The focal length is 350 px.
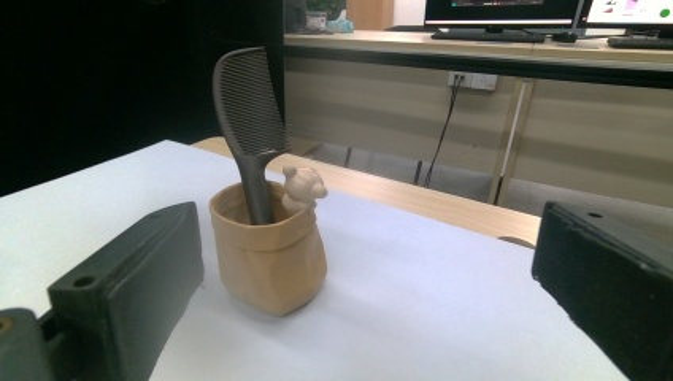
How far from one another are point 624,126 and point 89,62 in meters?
1.742

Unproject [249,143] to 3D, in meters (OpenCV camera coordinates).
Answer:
(-0.070, -0.038, 0.281)

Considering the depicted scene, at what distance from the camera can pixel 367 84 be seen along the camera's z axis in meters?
1.525

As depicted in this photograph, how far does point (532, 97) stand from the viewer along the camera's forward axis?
122.4 centimetres

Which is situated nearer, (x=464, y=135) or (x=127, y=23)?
(x=127, y=23)

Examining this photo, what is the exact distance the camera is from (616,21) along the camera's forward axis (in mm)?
1276

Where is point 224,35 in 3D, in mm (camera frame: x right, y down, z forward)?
(-425, -588, 1309)

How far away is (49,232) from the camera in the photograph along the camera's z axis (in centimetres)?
35.5

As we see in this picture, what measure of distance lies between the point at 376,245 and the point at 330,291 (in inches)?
2.93

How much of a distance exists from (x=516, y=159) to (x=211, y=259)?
1.324 metres

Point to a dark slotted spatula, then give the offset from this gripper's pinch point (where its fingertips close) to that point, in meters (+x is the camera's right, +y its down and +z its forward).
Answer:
(249, 119), offset (-0.081, -0.065, 0.176)

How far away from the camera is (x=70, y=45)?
104.3 centimetres

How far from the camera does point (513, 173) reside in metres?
1.370

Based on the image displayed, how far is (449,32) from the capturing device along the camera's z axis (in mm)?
1501

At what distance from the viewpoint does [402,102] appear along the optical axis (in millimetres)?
1476

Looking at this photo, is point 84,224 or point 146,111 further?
point 146,111

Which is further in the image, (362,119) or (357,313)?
(362,119)

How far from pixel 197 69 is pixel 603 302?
1.541 m
